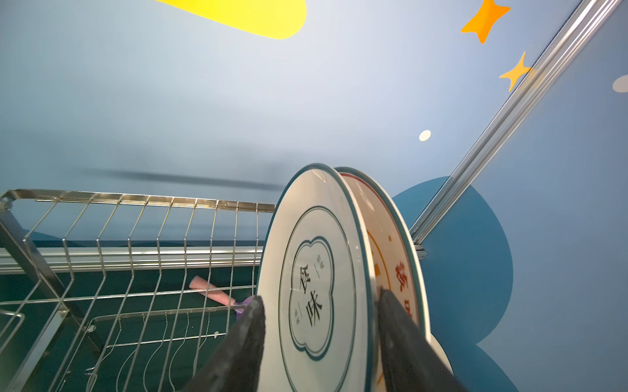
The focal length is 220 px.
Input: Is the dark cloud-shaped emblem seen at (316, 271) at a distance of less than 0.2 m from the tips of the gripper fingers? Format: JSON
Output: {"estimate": true}
